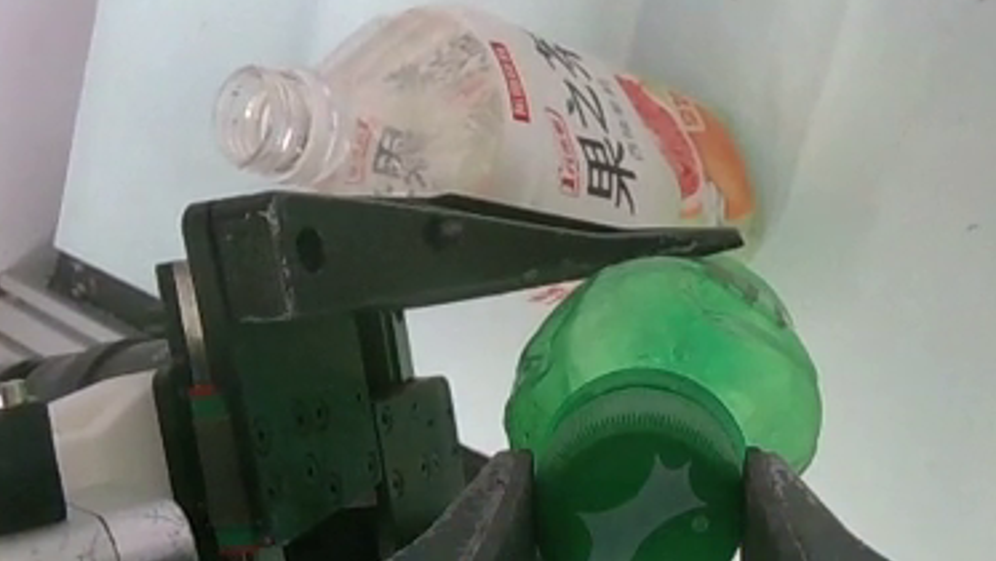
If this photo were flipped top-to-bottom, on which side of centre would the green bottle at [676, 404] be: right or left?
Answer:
Right.
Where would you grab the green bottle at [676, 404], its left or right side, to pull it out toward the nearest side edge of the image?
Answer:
Right.
